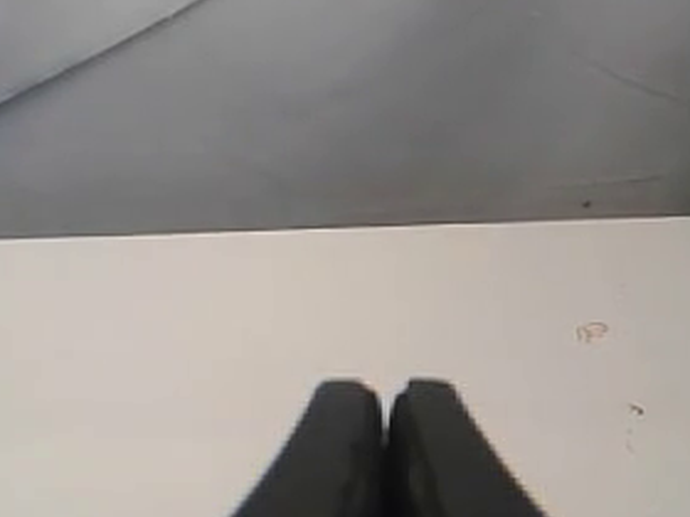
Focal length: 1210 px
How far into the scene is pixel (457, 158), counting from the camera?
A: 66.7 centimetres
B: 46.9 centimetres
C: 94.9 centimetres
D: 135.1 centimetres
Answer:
C
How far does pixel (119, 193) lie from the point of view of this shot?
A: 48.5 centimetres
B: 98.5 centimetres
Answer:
B
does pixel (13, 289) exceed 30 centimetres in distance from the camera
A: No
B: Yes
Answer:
B
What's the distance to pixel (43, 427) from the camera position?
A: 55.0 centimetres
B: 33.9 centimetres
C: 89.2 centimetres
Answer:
A
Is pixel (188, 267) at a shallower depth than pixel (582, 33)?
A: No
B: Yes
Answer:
B
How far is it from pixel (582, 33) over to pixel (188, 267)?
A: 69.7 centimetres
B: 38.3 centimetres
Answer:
B
